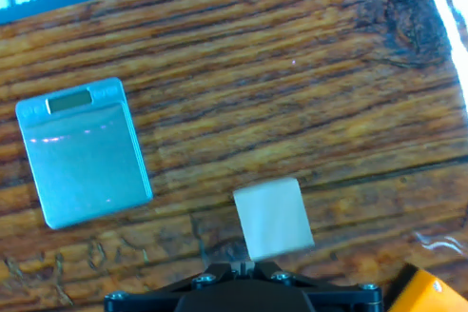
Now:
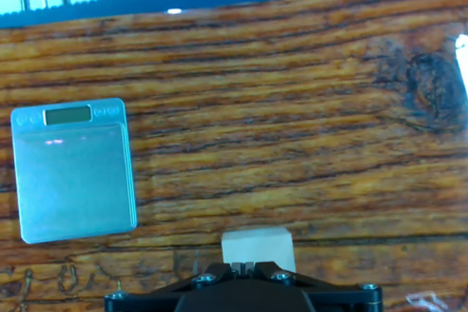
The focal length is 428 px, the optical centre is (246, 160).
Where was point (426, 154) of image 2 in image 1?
[413, 89]
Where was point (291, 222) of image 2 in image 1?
[295, 171]
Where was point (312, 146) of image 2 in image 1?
[304, 97]
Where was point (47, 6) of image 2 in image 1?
out of view
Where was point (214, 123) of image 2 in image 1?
[209, 89]
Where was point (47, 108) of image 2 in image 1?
[48, 98]
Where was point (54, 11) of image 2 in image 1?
[40, 2]
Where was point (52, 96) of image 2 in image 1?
[52, 85]
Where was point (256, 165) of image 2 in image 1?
[255, 123]
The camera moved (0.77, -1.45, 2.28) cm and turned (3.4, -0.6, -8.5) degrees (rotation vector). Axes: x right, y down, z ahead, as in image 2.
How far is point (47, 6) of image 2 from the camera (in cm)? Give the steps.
In image 1: out of view, so can't triangulate
Estimated depth ~ 42.1 cm
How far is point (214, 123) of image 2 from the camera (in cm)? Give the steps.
In image 1: (209, 89)
Lens distortion: small
Without the rotation = (209, 89) rotated by (-3.4, 0.6, 8.5) degrees = (223, 111)
Shift in y = 111 - 123 = -12 px
Pixels from centre = 111 - 160 = -49 px
Depth = (focal length * move down - pixels from centre * move ahead) / shift = (428 * (-1.45) - (-49) * 2.28) / (-12) = (-620.6 - (-111.72)) / (-12) = -508.88 / (-12) = 42.4 cm
